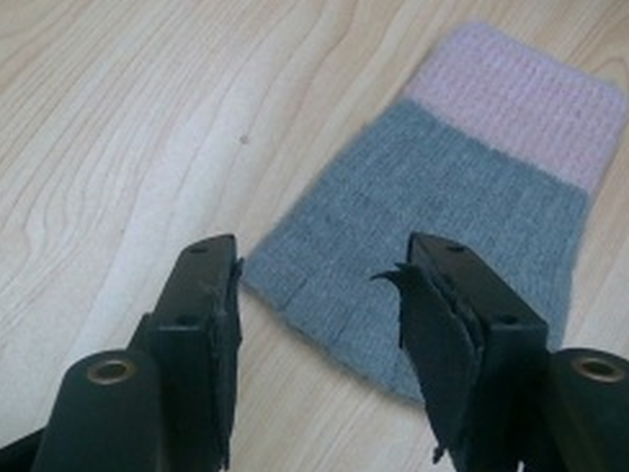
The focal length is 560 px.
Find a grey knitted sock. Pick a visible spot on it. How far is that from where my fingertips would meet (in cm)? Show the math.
Where the fingertips would meet: pixel (333, 301), depth ≈ 11.2 cm
Grey knitted sock: pixel (475, 166), depth ≈ 22.8 cm
Forward = object depth - fingertip depth = 22.8 - 11.2 = 11.6 cm
Right of the fingertips ≈ 6.8 cm
Down from the fingertips ≈ -5.3 cm
Straight-line distance = √(forward² + right² + down²) = √(11.6² + 6.8² + (-5.3)²) = 14.5 cm
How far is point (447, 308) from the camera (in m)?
0.089
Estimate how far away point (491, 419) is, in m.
0.082
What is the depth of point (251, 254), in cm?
21.3
